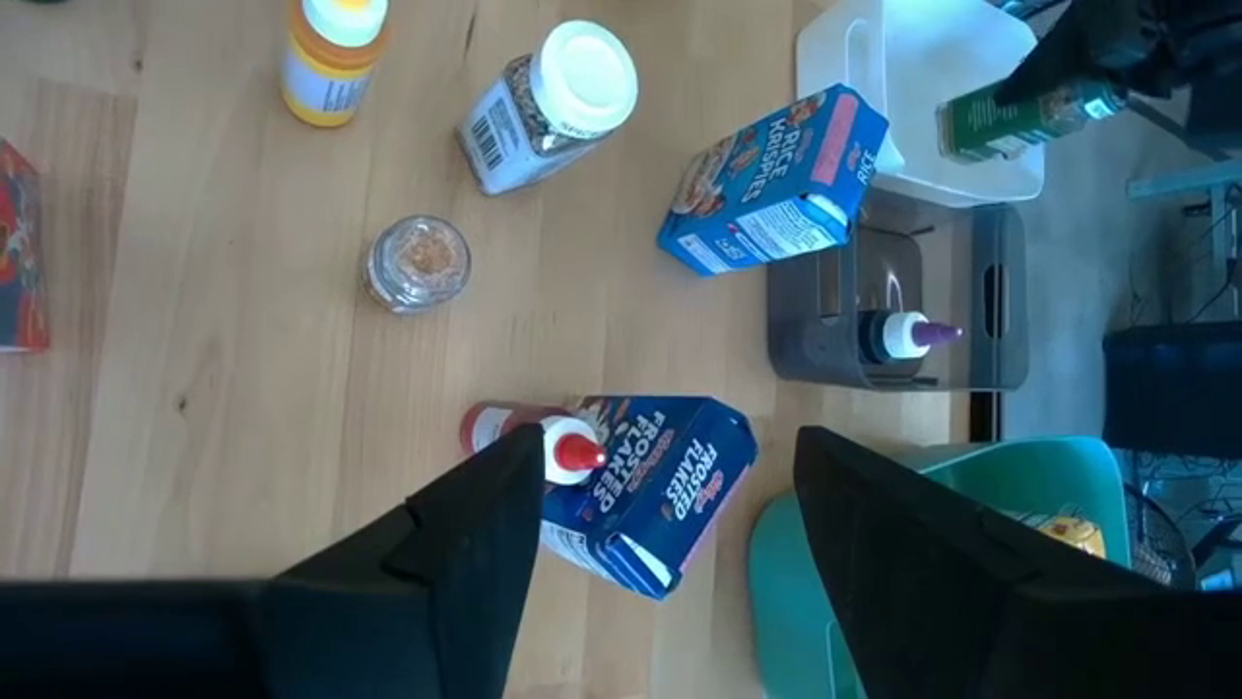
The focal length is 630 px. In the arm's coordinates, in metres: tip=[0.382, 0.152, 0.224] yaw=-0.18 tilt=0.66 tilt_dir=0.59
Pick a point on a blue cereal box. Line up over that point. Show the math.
Blue cereal box: at (773, 185)
Where the gripper would land: (408, 417)
Error right in the image ≈ 0.156 m
Error up in the image ≈ 0.119 m
Image right, in the arm's axes = (cos(yaw), sin(yaw)) = (cos(-0.18), sin(-0.18)) = (0.984, -0.179)
Image up, in the arm's axes = (-sin(yaw), cos(yaw)) = (0.179, 0.984)
Move = error right * image right + error up * image up = 0.156 * (0.984, -0.179) + 0.119 * (0.179, 0.984) = (0.175, 0.089) m
Goal = tip + move = (0.382, 0.152) + (0.175, 0.089) = (0.557, 0.241) m
Distance to move = sqrt(0.175^2 + 0.089^2) = 0.196 m
Lined up before moving (within 0.02 m)? 0.196 >= 0.02, so no
